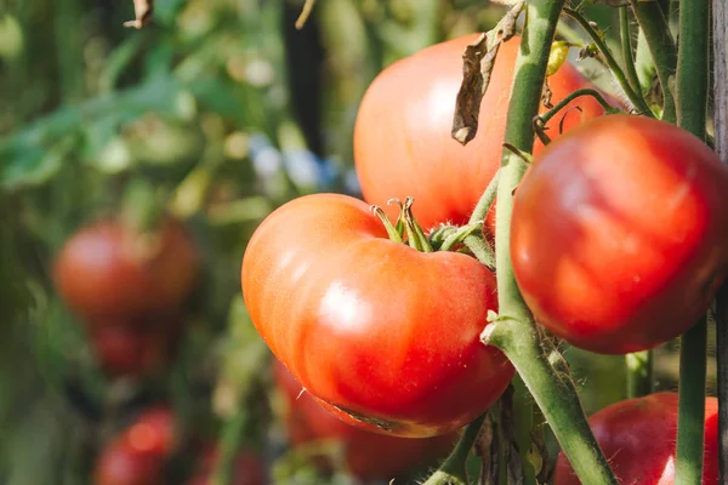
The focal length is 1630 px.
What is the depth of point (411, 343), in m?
0.52
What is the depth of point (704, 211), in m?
0.47
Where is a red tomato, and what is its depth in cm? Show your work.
Position in the image: (373, 318)
Endpoints: (256, 230), (492, 403)
Size in pixels = sqrt((492 - 256)**2 + (403 - 230)**2) = 293 px
Physical size ~ 9.5 cm
Depth = focal length * physical size / size in pixels = 1630 * 9.5 / 293 = 52.8 cm
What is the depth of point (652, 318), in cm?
47.1
